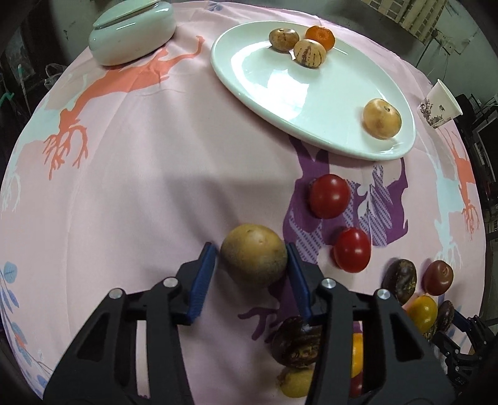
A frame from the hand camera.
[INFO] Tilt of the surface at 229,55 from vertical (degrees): 48°
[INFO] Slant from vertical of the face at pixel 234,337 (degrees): 90°
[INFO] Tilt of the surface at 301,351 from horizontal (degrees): 11°
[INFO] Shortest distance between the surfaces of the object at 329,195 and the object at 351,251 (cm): 1 centimetre
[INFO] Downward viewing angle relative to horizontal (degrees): 73°
